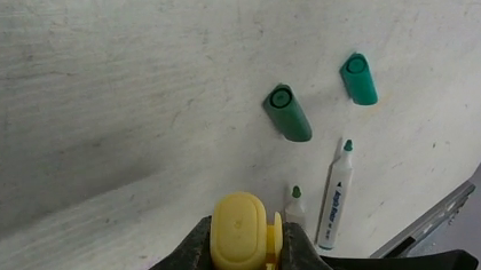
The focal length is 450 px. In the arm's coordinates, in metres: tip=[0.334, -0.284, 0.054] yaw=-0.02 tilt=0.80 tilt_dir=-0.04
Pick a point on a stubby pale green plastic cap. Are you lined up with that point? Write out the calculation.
Stubby pale green plastic cap: pixel (355, 73)
Where the gripper would land if it went straight down: (181, 168)
Offset right in the picture: about 0.092 m
Offset up in the picture: about -0.003 m
Picture right, in the arm's axes = (cos(yaw), sin(yaw)) = (cos(-0.02), sin(-0.02)) = (1.000, -0.020)
Picture up, in the arm's axes = (-sin(yaw), cos(yaw)) = (0.020, 1.000)
Move = offset right * picture right + offset up * picture up = 0.092 * (1.000, -0.020) + (-0.003) * (0.020, 1.000) = (0.092, -0.005) m
Goal = tip + move = (0.334, -0.284) + (0.092, -0.005) = (0.426, -0.289) m
Distance to move = sqrt(0.092^2 + (-0.005)^2) = 0.092 m
Lined up (within 0.02 m)? 0.092 >= 0.02, so no
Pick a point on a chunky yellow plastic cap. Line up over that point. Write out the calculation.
Chunky yellow plastic cap: pixel (246, 245)
Where the gripper would land if it went straight down: (181, 168)
Offset right in the picture: about -0.012 m (measured parallel to the ground, though from here the point appears right of the landing spot)
Offset up in the picture: about 0.019 m (measured parallel to the ground, though from here the point appears below the landing spot)
Picture right, in the arm's axes = (cos(yaw), sin(yaw)) = (cos(-0.02), sin(-0.02)) = (1.000, -0.020)
Picture up, in the arm's axes = (-sin(yaw), cos(yaw)) = (0.020, 1.000)
Move = offset right * picture right + offset up * picture up = -0.012 * (1.000, -0.020) + 0.019 * (0.020, 1.000) = (-0.012, 0.019) m
Goal = tip + move = (0.334, -0.284) + (-0.012, 0.019) = (0.322, -0.265) m
Distance to move = sqrt((-0.012)^2 + 0.019^2) = 0.022 m
Lined up to begin with (within 0.02 m)? 0.022 >= 0.02, so no
